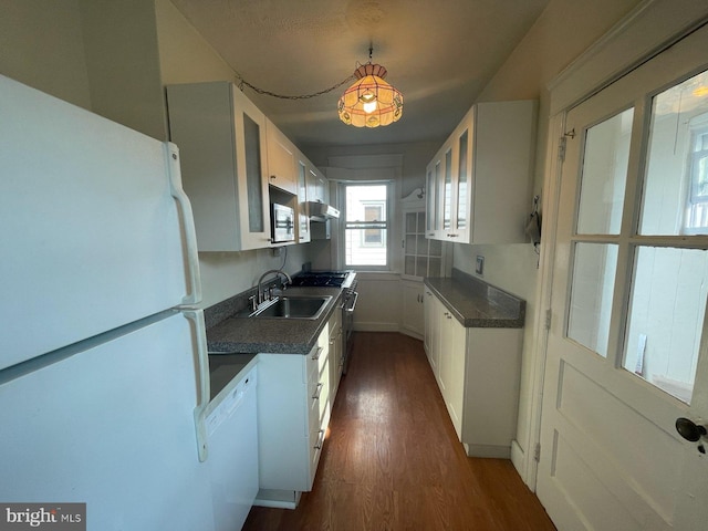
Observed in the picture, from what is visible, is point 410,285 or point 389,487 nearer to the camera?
point 389,487

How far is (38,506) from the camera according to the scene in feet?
1.49

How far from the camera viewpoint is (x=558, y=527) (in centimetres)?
136

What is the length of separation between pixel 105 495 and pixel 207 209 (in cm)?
116

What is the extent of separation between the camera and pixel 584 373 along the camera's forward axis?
3.98 feet

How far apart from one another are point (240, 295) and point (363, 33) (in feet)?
6.21

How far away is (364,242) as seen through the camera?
4.14m

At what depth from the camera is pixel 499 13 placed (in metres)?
1.53

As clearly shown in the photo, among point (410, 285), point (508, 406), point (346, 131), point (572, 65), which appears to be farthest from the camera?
point (410, 285)

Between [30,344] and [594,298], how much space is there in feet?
5.76

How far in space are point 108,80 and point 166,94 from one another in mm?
238

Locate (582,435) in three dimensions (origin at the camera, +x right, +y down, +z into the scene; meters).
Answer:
(1.01, 0.75, 1.21)

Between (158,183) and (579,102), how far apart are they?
1.73 metres

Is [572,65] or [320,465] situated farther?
[320,465]

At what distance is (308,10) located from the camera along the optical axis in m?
1.49

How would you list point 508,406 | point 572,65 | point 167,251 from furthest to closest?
point 508,406 → point 572,65 → point 167,251

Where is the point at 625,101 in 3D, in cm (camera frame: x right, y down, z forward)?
(101, -61, 102)

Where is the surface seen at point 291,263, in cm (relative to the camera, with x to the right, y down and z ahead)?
(-77, -2, 336)

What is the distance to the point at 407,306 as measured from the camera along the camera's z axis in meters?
3.96

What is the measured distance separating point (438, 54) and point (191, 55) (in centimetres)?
157

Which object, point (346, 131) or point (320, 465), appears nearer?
point (320, 465)

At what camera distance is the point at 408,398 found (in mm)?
2475

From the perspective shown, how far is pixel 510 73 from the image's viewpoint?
191cm
